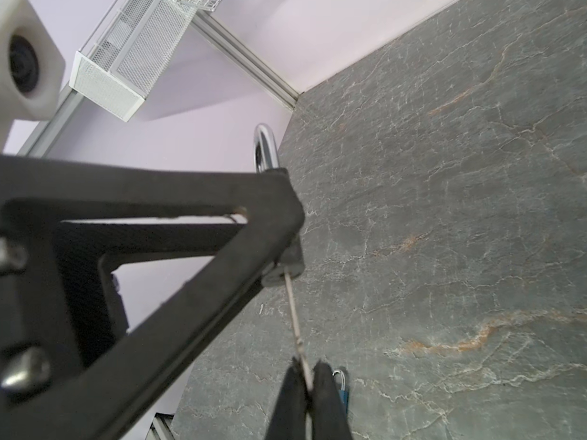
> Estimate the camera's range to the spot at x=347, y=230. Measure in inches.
Approximately 17.2 in.
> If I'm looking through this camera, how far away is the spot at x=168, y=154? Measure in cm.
The depth is 67.4 cm.
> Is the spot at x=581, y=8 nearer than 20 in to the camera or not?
Yes.
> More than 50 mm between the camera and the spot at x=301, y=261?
Yes.
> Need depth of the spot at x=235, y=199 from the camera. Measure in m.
Depth: 0.084 m.
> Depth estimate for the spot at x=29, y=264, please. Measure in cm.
I'd estimate 6.9 cm.
